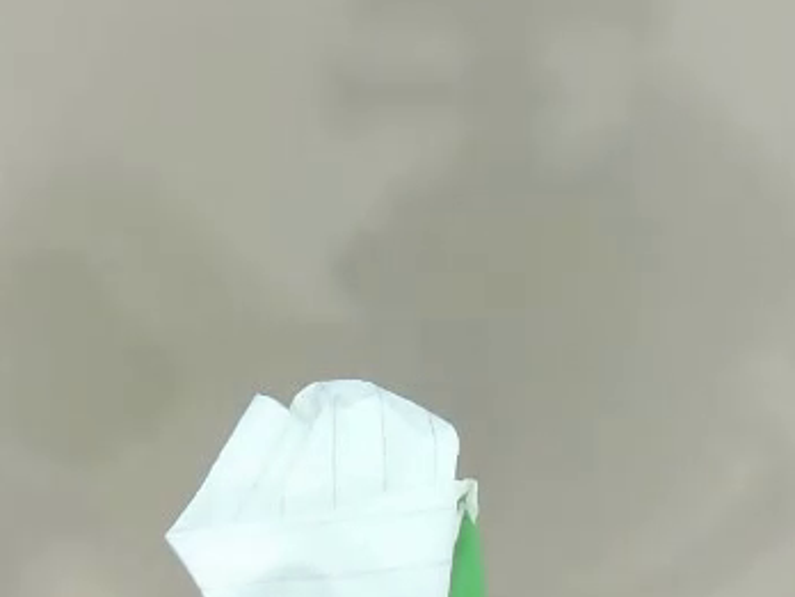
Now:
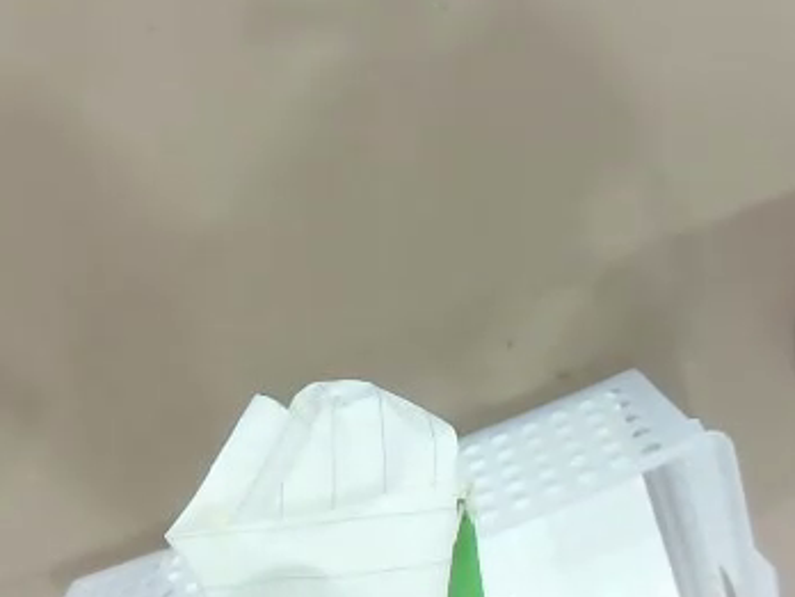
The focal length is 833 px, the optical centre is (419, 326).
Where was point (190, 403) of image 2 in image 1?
out of view
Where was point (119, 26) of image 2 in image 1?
out of view
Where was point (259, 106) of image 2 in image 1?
out of view
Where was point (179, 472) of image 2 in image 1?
out of view
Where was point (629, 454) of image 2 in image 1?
out of view
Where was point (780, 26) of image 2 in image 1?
out of view
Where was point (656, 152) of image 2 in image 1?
out of view
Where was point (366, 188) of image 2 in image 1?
out of view
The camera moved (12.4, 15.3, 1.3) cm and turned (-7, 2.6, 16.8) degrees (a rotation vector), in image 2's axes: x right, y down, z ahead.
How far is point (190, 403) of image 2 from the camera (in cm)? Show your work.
In image 1: out of view, so can't triangulate
Depth by eye ≈ 31.6 cm
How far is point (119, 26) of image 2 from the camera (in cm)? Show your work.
In image 1: out of view, so can't triangulate
Depth by eye ≈ 26.0 cm
